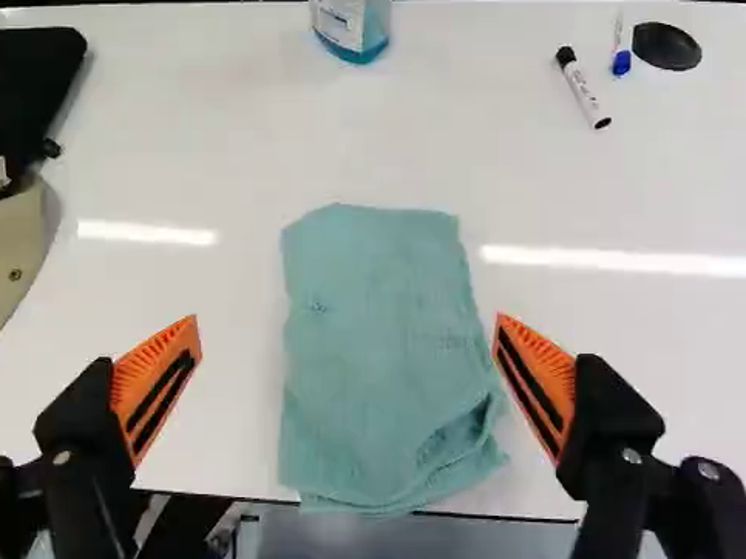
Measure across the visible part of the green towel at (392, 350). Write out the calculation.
Actual span ≈ 23.2 cm
Opposite edges: (392, 209), (392, 513)
Span in pixels = 513 - 209 = 304 px
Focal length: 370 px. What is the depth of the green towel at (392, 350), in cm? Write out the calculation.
Distance from the camera = focal length * actual span / span in pixels = 370 * 23.2 / 304 = 28.2 cm
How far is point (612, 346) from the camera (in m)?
0.307
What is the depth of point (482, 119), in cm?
41.8
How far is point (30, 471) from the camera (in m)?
0.102
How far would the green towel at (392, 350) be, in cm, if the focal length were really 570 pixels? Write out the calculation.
Distance from the camera = focal length * actual span / span in pixels = 570 * 23.2 / 304 = 43.5 cm
